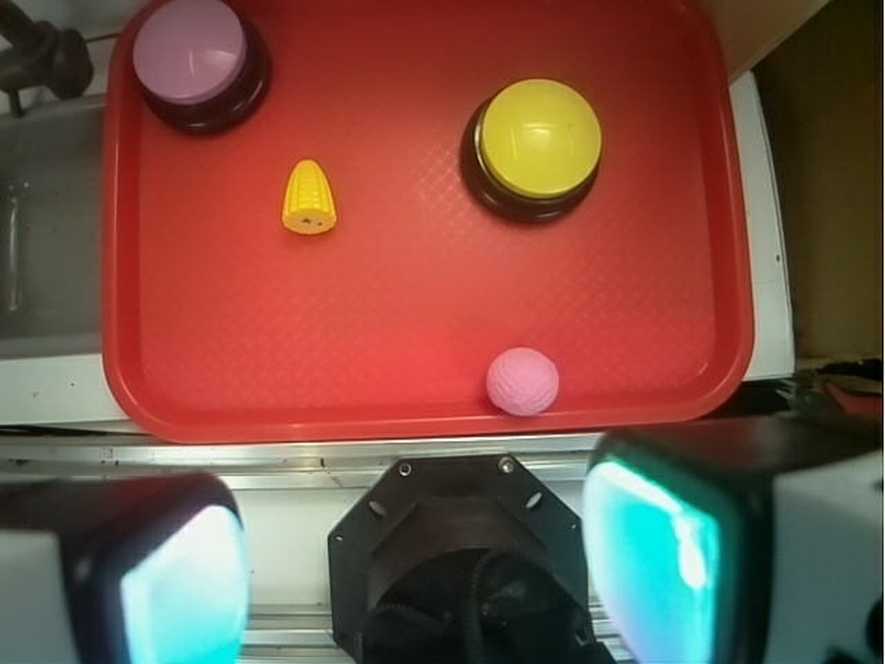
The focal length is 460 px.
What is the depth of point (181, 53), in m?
0.257
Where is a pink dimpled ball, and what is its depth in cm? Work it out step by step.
Pixel: (524, 381)
Edge pixels: (486, 381), (559, 381)
Apparent span = 559 - 486 = 73 px
Real span ≈ 4.1 cm
Distance = focal length × real span / apparent span = 460 × 4.1 / 73 = 25.8 cm
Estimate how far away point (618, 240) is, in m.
0.287
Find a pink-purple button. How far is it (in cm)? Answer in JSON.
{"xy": [198, 58], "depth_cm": 25.7}
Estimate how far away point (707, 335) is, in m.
0.285
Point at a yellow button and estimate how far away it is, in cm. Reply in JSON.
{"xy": [538, 147], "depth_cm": 25.2}
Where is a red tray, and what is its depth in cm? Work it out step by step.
Pixel: (416, 375)
Edge pixels: (104, 222), (744, 222)
Apparent span = 744 - 104 = 640 px
Real span ≈ 40.0 cm
Distance = focal length × real span / apparent span = 460 × 40.0 / 640 = 28.8 cm
